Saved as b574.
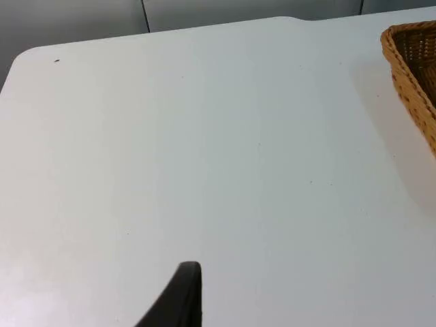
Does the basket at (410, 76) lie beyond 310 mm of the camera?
Yes.
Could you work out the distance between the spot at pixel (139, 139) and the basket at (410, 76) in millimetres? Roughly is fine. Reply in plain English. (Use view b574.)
The Euclidean distance from the spot at pixel (139, 139) to the basket at (410, 76) measures 350 mm.
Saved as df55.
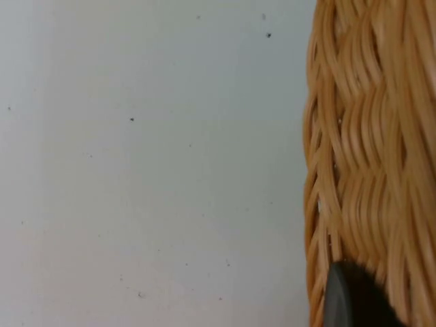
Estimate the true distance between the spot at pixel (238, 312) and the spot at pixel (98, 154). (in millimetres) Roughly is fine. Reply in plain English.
A straight line from the spot at pixel (238, 312) to the spot at pixel (98, 154) would be 107 mm long.
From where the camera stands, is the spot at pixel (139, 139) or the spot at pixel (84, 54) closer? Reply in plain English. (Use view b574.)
Between the spot at pixel (139, 139) and the spot at pixel (84, 54), the one closer to the camera is the spot at pixel (139, 139).
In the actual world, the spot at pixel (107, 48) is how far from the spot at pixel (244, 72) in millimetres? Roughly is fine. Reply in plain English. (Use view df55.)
The vector from the spot at pixel (107, 48) to the spot at pixel (244, 72) has a length of 76 mm.
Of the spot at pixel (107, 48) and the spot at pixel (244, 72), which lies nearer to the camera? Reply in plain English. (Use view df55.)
Depth-wise, of the spot at pixel (107, 48) and the spot at pixel (244, 72), the nearer is the spot at pixel (107, 48).
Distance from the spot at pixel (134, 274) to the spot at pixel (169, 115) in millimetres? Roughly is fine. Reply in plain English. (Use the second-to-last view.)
The real-world distance between the spot at pixel (169, 115) and the spot at pixel (134, 274) is approximately 244 mm.
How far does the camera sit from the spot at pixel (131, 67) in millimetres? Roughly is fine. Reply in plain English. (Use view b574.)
The scene depth at the spot at pixel (131, 67) is 678 mm.
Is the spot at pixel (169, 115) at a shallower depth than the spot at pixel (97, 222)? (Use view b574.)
No.
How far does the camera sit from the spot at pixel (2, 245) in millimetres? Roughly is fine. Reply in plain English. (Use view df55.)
The z-distance from the camera to the spot at pixel (2, 245) is 173 mm.
